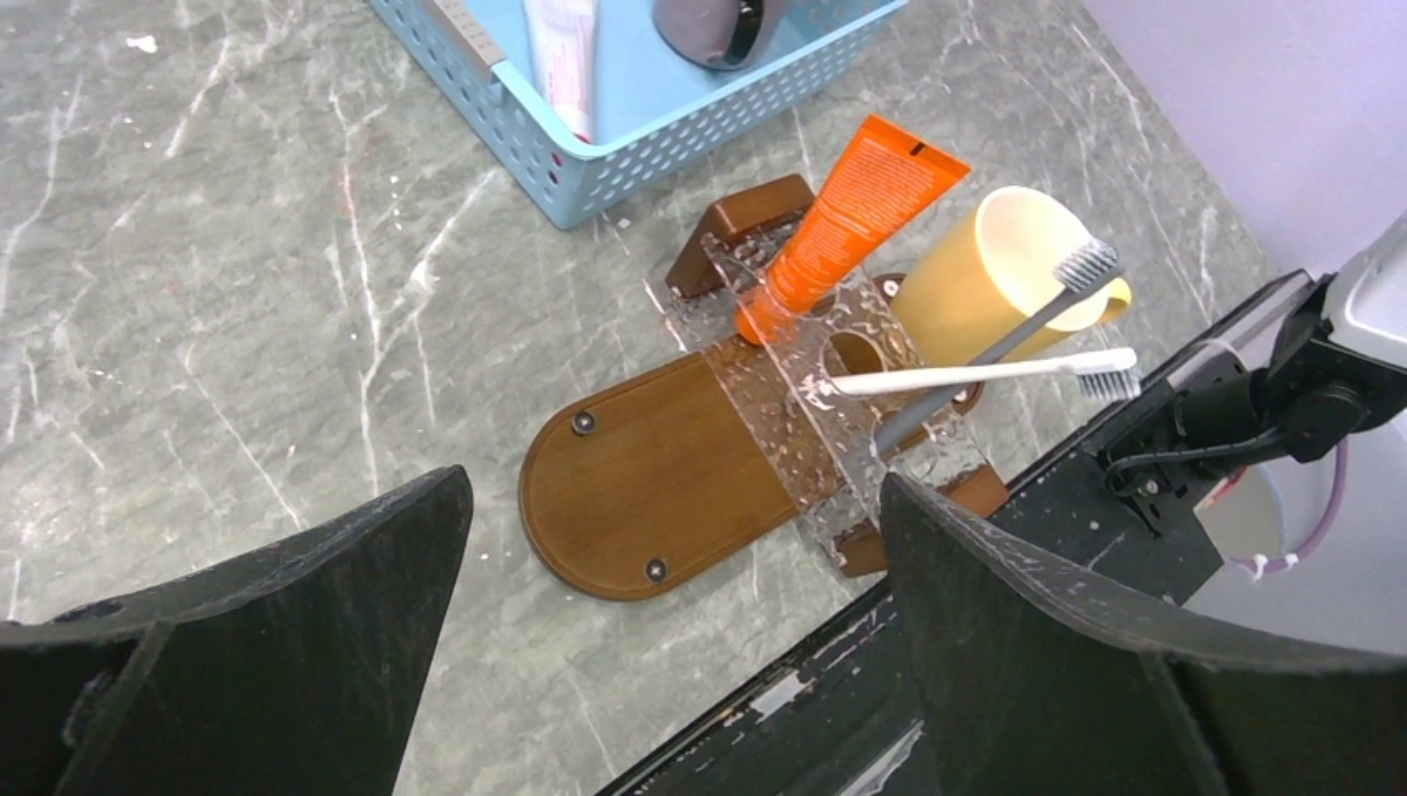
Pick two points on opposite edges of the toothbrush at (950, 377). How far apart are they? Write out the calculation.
Real size: about 13.1 cm
Edges: (822, 390), (1135, 359)
Size in the image = sqrt((1135 - 822)^2 + (390 - 359)^2) = 315 px
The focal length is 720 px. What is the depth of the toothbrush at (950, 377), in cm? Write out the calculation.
Depth = focal length * real size / size in the image = 720 * 13.1 / 315 = 29.9 cm
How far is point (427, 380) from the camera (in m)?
0.355
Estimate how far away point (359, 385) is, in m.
0.343
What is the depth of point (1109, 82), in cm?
67.9
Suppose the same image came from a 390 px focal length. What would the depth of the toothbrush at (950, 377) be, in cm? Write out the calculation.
Depth = focal length * real size / size in the image = 390 * 13.1 / 315 = 16.2 cm
